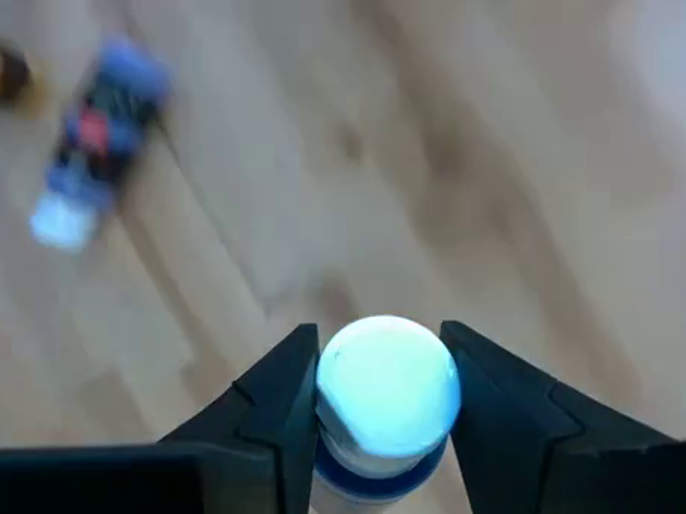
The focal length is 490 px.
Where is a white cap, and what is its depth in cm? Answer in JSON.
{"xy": [66, 217], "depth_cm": 23.4}
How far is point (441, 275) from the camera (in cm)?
24.7
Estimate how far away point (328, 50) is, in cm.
24.8
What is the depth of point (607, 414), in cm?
6.6
